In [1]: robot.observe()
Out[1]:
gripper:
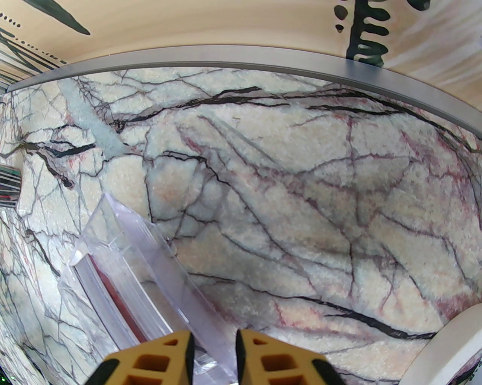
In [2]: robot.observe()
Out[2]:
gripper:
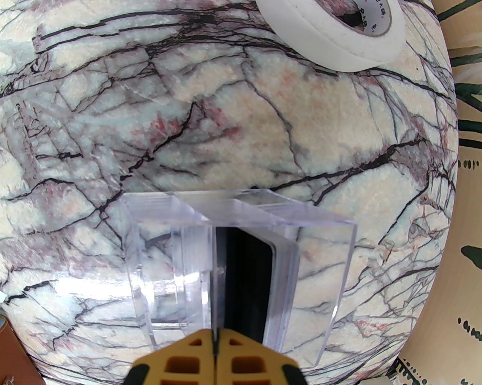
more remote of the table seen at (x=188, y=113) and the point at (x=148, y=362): table seen at (x=188, y=113)
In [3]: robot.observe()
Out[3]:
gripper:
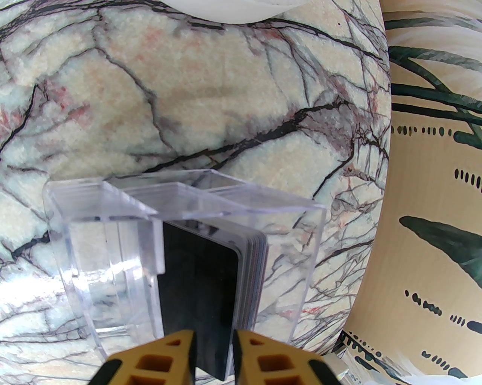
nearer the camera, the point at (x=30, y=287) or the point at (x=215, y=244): point at (x=215, y=244)
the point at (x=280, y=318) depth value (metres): 0.22
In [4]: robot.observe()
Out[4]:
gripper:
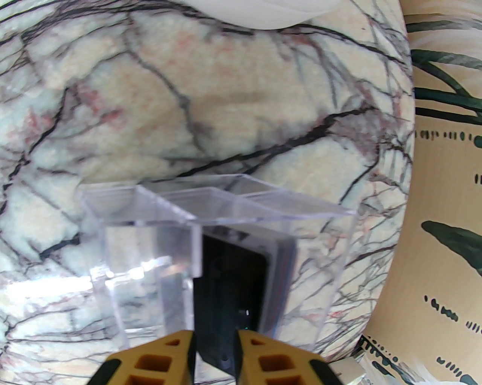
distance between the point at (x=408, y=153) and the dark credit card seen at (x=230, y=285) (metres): 0.24
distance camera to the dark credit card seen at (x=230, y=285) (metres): 0.09
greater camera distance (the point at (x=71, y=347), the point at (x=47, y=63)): point at (x=71, y=347)
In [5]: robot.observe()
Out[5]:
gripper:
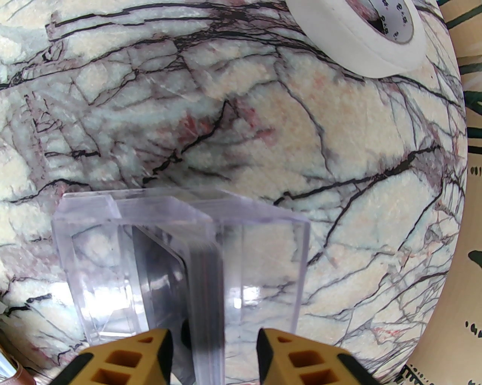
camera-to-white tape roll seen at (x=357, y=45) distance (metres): 0.11
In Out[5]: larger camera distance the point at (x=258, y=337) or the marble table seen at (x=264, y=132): marble table seen at (x=264, y=132)
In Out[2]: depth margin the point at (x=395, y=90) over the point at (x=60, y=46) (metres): 0.04
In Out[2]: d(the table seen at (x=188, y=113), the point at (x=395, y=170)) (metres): 0.17
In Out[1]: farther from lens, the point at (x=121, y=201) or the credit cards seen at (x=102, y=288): point at (x=121, y=201)
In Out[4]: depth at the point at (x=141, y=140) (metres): 0.12
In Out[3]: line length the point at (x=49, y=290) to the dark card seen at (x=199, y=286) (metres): 0.10
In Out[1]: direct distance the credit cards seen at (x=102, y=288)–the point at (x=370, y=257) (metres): 0.14
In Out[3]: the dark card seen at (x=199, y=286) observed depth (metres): 0.10
